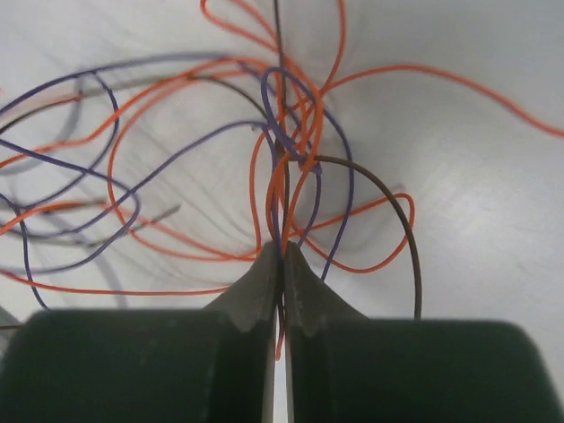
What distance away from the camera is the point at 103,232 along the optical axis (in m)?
0.197

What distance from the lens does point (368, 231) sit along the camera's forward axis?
162 mm

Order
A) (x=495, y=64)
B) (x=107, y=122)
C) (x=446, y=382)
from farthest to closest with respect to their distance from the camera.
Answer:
(x=107, y=122), (x=495, y=64), (x=446, y=382)

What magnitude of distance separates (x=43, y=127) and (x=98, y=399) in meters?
0.202

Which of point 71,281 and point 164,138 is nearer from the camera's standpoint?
point 164,138

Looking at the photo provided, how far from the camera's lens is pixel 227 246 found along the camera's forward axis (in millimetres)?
182

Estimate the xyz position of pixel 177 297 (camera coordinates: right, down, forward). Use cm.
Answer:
(-5.9, 4.8, 19.8)

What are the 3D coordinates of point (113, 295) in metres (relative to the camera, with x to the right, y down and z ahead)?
(-0.099, 0.049, 0.208)

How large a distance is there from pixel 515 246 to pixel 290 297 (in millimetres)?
114

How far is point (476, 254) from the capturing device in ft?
0.504

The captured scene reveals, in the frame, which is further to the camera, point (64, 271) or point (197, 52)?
point (64, 271)

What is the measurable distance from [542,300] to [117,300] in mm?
220

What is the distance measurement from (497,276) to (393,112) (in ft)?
0.282

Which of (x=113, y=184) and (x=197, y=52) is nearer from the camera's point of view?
(x=197, y=52)

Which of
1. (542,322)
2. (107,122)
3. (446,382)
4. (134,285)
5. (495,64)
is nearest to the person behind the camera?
(446,382)

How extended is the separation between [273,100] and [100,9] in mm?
92

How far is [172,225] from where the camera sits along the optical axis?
0.608ft

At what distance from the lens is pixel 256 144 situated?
16.3 centimetres

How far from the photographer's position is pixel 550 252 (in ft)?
0.480

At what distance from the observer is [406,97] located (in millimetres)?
144

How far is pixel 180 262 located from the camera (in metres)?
0.191

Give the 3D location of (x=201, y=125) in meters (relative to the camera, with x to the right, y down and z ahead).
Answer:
(-0.038, -0.041, 0.167)
